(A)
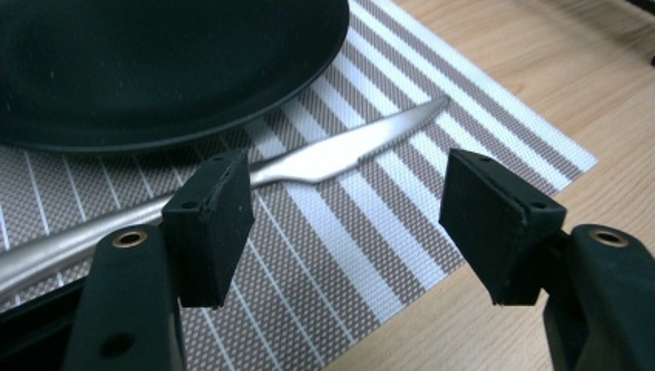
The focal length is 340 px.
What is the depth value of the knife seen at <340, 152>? Approximately 15.8 cm.
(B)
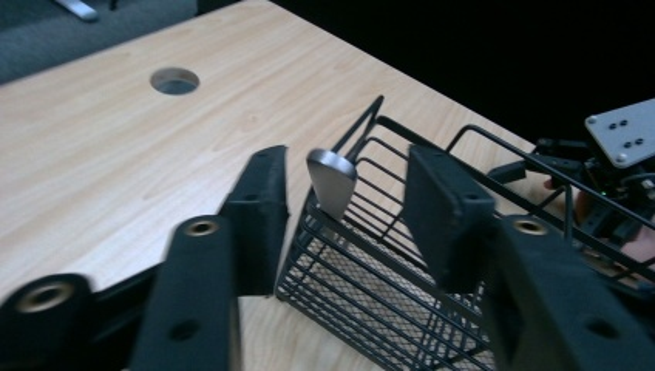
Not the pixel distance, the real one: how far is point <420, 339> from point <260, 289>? Roughly 19.6 cm.
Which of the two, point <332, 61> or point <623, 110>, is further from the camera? Point <332, 61>, by depth.
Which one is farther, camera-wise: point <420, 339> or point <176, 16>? Point <176, 16> is the farther one.
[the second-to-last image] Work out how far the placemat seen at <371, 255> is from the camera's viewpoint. That's 13.6 cm.
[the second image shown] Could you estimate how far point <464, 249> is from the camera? Approximately 8.2 cm.
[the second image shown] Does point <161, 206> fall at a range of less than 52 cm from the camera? Yes.
